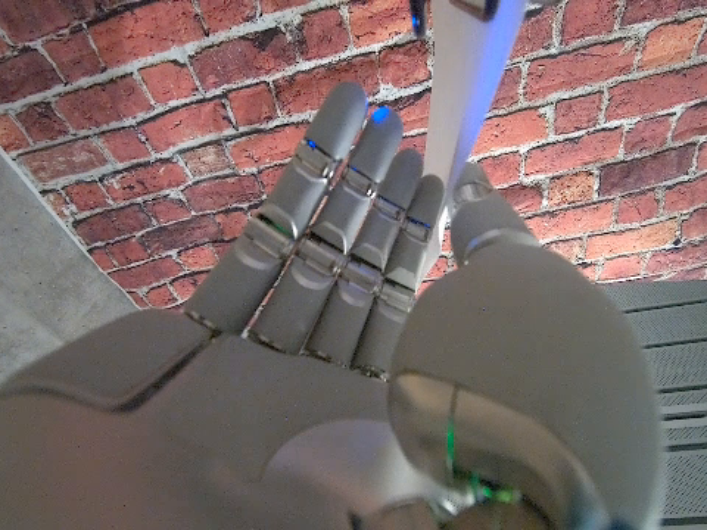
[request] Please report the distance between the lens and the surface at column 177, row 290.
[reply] The camera is separated from the surface at column 177, row 290 by 35.3 in.
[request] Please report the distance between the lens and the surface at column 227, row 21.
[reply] The camera is separated from the surface at column 227, row 21 by 21.9 in.
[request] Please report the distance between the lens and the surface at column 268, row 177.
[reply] The camera is separated from the surface at column 268, row 177 by 27.4 in.
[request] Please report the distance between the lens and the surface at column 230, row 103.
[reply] The camera is separated from the surface at column 230, row 103 by 24.8 in.
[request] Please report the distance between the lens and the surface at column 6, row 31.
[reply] The camera is separated from the surface at column 6, row 31 by 23.1 in.
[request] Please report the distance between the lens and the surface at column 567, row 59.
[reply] The camera is separated from the surface at column 567, row 59 by 21.6 in.
